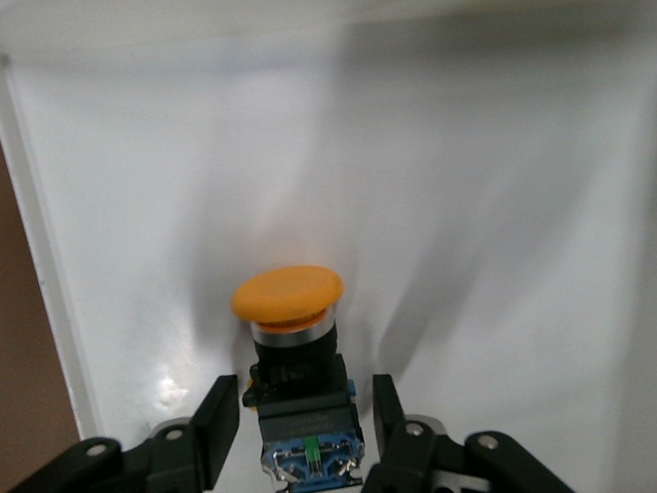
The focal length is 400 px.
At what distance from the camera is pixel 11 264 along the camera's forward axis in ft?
0.479

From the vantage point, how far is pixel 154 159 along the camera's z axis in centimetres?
13.9

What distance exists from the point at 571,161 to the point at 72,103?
0.178 meters

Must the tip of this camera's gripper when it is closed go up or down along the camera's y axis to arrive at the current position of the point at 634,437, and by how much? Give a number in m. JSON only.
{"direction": "down", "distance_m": 0.025}

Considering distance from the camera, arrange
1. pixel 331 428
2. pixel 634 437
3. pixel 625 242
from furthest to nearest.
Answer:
pixel 634 437 > pixel 625 242 > pixel 331 428

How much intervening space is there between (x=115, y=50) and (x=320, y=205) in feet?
0.280

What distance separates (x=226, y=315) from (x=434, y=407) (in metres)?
0.096

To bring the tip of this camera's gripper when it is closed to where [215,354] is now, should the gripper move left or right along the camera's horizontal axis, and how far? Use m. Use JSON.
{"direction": "left", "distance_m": 0.035}

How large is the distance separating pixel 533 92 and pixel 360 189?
2.77 inches

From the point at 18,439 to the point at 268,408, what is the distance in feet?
0.395

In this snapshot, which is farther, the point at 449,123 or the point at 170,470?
the point at 449,123

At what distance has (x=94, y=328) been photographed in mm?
152

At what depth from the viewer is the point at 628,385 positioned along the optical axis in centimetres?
17.1

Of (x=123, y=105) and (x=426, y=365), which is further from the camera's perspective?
(x=426, y=365)

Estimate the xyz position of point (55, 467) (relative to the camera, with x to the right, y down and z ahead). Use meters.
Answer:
(-0.069, 0.055, 0.099)

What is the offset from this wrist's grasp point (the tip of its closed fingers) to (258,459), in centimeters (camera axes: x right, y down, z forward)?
(-2.1, 3.3, 1.0)

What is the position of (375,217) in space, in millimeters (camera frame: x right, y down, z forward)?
(16, -11, 148)

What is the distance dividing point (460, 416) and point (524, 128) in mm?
120

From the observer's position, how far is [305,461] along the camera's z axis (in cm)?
13.5

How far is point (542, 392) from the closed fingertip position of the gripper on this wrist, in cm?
10.2

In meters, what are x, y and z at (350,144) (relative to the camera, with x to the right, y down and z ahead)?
(0.007, -0.037, 0.142)

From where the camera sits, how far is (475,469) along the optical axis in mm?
101

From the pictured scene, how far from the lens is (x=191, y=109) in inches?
5.35

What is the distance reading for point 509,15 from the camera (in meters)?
0.135

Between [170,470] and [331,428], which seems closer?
[170,470]

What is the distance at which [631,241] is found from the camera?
15.5 centimetres

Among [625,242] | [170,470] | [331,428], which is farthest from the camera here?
[625,242]
